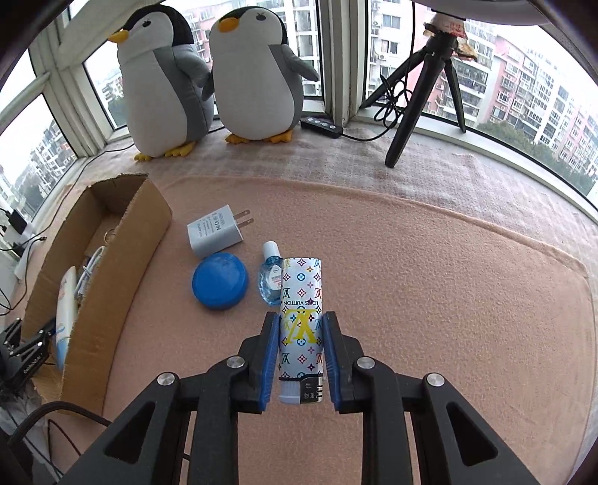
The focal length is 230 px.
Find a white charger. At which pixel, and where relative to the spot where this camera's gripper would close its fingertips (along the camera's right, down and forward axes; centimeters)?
(216,234), offset (-7.5, -5.8, 6.5)

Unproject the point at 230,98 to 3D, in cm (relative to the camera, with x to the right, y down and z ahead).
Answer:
(-9.4, -21.6, 24.6)

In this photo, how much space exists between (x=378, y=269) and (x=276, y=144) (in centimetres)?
23.0

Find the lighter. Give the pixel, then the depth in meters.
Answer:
(301, 321), 0.107 meters

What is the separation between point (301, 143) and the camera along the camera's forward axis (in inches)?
11.59

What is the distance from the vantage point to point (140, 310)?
184 mm

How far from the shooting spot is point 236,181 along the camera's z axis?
258 mm

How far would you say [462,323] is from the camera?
155 millimetres

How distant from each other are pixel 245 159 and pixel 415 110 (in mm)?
226

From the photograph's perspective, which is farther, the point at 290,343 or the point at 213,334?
the point at 213,334

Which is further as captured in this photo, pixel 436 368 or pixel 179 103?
pixel 179 103

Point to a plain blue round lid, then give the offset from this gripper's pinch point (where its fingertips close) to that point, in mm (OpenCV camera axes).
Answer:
(219,280), offset (-67, -19, 51)

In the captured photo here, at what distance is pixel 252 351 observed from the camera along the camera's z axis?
8.4 centimetres

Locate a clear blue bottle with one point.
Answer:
(272,278)

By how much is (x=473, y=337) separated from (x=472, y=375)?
0.107 ft

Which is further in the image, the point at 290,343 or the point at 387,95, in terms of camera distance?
the point at 387,95

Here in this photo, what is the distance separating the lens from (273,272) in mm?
176

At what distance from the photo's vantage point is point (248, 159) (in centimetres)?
28.5

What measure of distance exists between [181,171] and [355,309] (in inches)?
11.84

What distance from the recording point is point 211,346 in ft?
0.54

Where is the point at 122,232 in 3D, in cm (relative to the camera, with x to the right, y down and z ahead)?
(-15.9, -2.3, 16.0)
